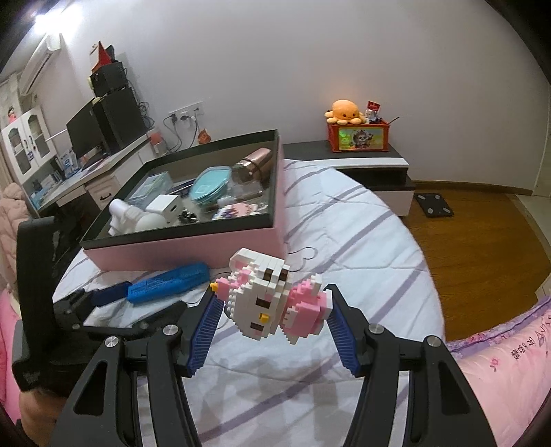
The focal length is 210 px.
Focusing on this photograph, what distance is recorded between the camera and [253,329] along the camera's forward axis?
0.097 m

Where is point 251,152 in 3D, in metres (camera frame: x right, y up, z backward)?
(-0.035, 0.148, -0.354)

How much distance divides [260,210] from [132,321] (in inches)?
7.39

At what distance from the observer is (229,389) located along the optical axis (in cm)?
12.4

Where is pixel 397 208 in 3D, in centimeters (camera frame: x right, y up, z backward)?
(70.9, 15.3, -104.5)

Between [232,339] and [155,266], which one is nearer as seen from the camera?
[232,339]

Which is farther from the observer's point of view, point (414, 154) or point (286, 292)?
point (414, 154)

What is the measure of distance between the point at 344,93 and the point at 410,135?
0.532 m

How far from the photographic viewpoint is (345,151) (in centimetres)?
104.0

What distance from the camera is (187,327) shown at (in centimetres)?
7.5

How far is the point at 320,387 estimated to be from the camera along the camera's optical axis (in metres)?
0.115

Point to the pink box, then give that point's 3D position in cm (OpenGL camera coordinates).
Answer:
(193, 248), at (-7.4, -1.2, -19.3)

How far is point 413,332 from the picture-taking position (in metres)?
0.124

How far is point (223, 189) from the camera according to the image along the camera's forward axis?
26.4cm

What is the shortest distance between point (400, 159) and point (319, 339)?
109.9 cm

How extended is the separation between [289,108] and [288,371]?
4.199 feet

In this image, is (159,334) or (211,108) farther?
(211,108)

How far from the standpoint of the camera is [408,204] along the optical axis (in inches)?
39.88
